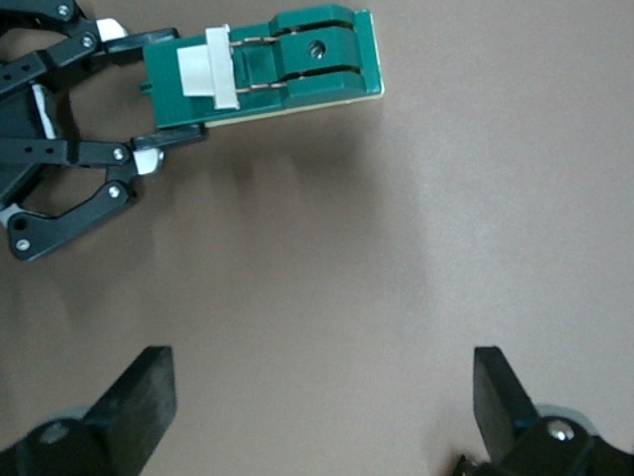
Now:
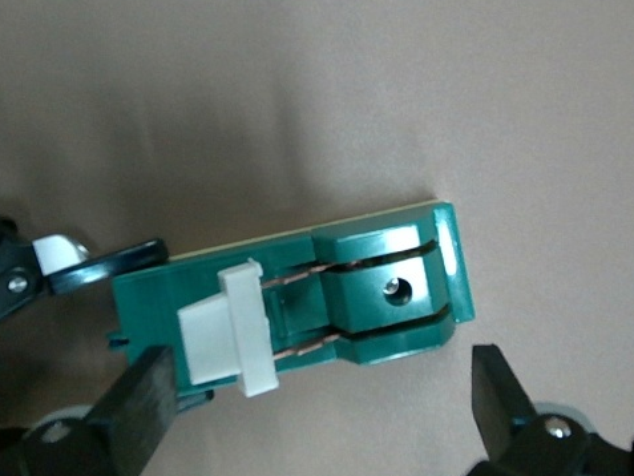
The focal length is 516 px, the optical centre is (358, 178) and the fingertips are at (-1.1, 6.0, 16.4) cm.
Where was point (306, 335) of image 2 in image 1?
[261, 83]
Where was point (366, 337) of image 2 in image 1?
[294, 77]
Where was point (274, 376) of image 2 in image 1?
[235, 100]
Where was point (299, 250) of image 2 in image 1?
[259, 28]
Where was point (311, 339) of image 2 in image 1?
[264, 87]
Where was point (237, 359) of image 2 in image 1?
[212, 85]
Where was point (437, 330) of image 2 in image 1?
[343, 78]
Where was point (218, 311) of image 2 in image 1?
[202, 52]
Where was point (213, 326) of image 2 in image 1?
[198, 61]
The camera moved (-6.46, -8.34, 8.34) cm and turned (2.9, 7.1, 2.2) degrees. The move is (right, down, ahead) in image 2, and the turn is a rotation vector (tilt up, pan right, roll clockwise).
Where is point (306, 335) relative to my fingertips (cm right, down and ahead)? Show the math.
Match in image 1: (261, 83)
Lens distortion: small
With the camera's turn undone = (261, 83) rotated by (-2.9, -7.1, -2.2) degrees = (191, 112)
Shift in y = 112 - 335 = -223 px
Pixels from centre = 112 - 178 = -66 px
Depth = (focal length · move down - pixels from centre · move ahead) / shift = (516 · (-8.34) - (-66) · 8.34) / (-223) = (-4303.44 - (-550.44)) / (-223) = -3753 / (-223) = 16.8 cm
Right of the camera = (x - centre x) · depth / focal length = (306 - 358) · 16.8 / 516 = -1.7 cm
Down from the camera = (y - centre y) · depth / focal length = (335 - 178) · 16.8 / 516 = 5.1 cm
Offset = (right, down, depth) - fingertips = (-1.7, 5.1, 16.8) - (-1.1, 6.0, 16.4) = (-0.6, -0.9, 0.4) cm
Would closing now pinch that exact spot? maybe
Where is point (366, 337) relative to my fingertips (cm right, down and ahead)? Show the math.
Match in image 1: (294, 77)
Lens distortion: small
With the camera's turn undone = (294, 77) rotated by (-2.9, -7.1, -2.2) degrees = (225, 106)
Shift in y = 106 - 337 = -231 px
Pixels from centre = 106 - 178 = -72 px
Depth = (focal length · move down - pixels from centre · move ahead) / shift = (516 · (-8.34) - (-72) · 8.34) / (-231) = (-4303.44 - (-600.48)) / (-231) = -3702.96 / (-231) = 16.0 cm
Right of the camera = (x - centre x) · depth / focal length = (366 - 358) · 16.0 / 516 = 0.2 cm
Down from the camera = (y - centre y) · depth / focal length = (337 - 178) · 16.0 / 516 = 4.9 cm
Offset = (right, down, depth) - fingertips = (0.2, 4.9, 16.0) - (-1.1, 6.0, 16.4) = (1.3, -1.1, -0.4) cm
Would closing now pinch that exact spot? maybe
